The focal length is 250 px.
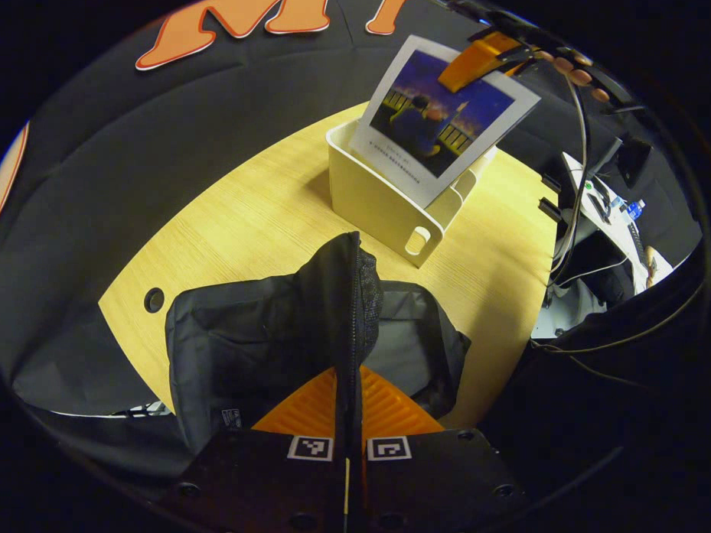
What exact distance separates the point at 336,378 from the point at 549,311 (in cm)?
172.3

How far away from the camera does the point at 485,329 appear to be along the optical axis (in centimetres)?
43.8

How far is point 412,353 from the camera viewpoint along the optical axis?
0.360m

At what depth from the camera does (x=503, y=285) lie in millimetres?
488

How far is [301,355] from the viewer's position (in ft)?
1.034

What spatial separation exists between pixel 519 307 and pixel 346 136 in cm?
54.5

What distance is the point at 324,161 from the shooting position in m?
0.568

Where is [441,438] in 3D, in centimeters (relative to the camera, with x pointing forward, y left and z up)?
(6.0, -3.1, -6.6)

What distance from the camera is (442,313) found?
0.365 metres

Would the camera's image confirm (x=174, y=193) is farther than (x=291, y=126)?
No

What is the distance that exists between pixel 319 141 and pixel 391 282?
19.56 inches

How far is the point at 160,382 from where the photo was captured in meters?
0.301

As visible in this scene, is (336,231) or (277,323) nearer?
(277,323)

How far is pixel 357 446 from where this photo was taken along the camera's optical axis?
0.208 feet

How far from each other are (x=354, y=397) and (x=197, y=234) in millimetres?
512

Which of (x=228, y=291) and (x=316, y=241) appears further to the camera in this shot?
(x=316, y=241)

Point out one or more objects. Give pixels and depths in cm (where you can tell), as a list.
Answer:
- book (437, 116)
- white bookshelf (379, 201): 38.6 cm

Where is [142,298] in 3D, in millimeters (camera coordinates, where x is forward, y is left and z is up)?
(367, 446, -73)
